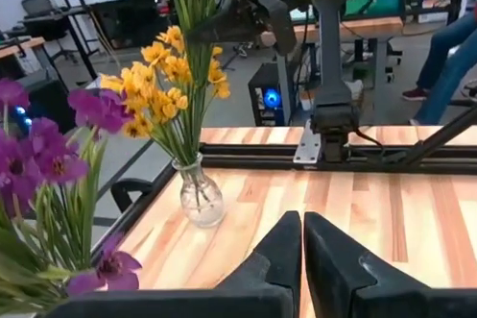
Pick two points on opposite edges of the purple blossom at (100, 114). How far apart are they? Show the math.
Physical span ≈ 2.6 cm
Opposite edges: (100, 90), (100, 128)
Apparent span = 128 − 90 = 38 px
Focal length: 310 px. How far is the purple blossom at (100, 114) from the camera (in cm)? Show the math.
Depth = focal length × physical span / apparent span = 310 × 2.6 / 38 = 21.2 cm
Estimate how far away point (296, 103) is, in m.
2.222
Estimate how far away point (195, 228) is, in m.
0.567
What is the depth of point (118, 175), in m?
2.351
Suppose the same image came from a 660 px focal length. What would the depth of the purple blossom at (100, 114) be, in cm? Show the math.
Depth = focal length × physical span / apparent span = 660 × 2.6 / 38 = 45.2 cm
